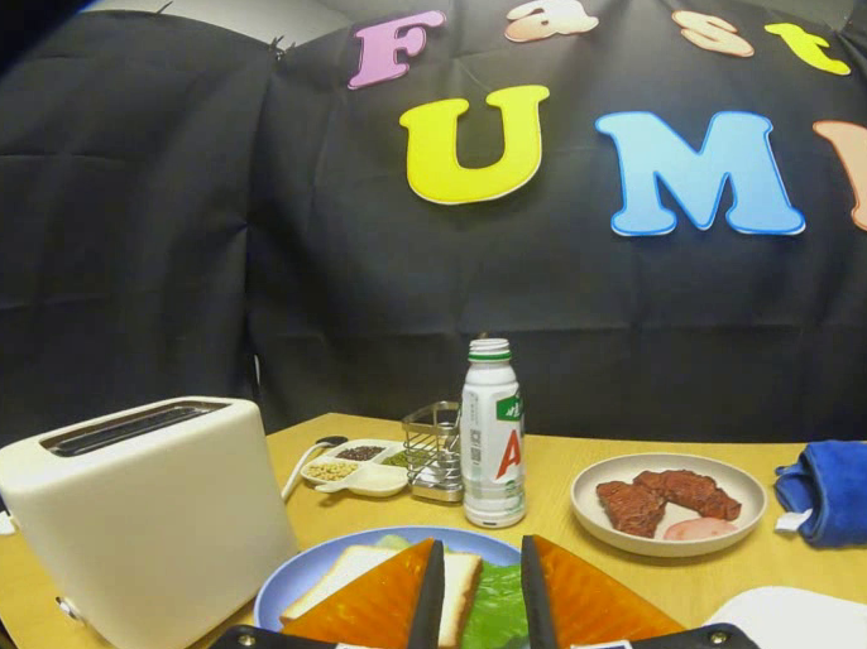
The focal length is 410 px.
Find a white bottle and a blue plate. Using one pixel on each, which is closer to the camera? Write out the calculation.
White bottle: pixel (493, 433), depth: about 36.6 cm
Blue plate: pixel (269, 606), depth: about 20.4 cm
Depths: 20.4 < 36.6
Closer: blue plate
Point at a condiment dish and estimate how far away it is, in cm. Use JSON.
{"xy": [355, 465], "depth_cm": 51.1}
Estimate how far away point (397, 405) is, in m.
0.802
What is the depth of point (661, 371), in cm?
62.9
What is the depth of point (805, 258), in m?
0.506
